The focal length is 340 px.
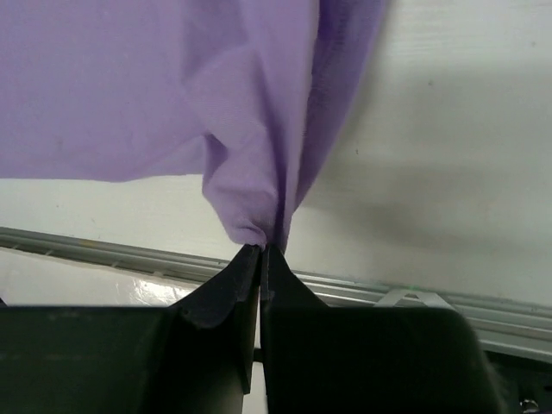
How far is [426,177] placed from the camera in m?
0.19

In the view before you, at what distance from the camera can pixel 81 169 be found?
0.891ft

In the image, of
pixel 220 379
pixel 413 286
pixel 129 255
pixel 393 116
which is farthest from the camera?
pixel 129 255

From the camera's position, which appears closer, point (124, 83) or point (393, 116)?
point (393, 116)

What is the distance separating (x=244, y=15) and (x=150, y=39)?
0.06m

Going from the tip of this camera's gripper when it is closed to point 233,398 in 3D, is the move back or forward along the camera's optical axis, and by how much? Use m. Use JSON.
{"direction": "back", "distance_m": 0.068}

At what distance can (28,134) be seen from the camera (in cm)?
26.5

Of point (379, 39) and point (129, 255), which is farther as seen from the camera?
point (129, 255)

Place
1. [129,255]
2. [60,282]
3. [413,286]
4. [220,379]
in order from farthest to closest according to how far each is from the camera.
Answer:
[60,282] → [129,255] → [413,286] → [220,379]

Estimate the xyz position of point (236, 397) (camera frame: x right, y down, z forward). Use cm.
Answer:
(-1.0, 4.6, 8.4)

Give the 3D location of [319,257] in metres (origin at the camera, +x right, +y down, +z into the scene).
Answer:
(0.031, 0.033, 0.245)

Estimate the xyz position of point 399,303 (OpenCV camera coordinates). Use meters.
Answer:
(0.088, 0.065, 0.239)

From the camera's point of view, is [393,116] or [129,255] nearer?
[393,116]

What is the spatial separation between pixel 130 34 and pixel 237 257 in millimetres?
160

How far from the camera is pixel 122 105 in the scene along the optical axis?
0.22 metres

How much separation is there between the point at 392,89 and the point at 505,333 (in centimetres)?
18.8

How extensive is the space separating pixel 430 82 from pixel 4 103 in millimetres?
300

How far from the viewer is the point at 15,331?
0.03 metres

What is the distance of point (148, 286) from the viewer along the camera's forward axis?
335 mm

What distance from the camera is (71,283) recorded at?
38.3 centimetres

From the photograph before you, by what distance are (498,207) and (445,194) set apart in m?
0.03

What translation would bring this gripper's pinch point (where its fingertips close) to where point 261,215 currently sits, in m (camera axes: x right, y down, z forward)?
(-0.001, -0.015, 0.012)

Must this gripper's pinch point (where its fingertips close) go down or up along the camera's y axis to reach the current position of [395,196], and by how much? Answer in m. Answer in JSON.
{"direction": "up", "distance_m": 0.026}

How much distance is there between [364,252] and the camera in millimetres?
230

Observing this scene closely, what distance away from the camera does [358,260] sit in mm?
235

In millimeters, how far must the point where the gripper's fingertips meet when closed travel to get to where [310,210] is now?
83

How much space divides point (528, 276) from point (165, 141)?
0.24 metres
